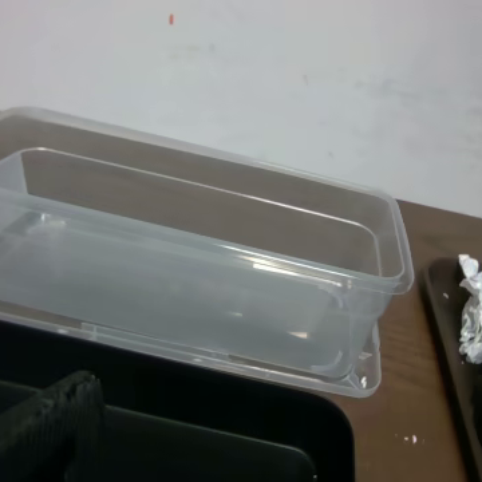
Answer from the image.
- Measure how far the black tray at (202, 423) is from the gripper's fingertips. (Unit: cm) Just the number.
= 18.7
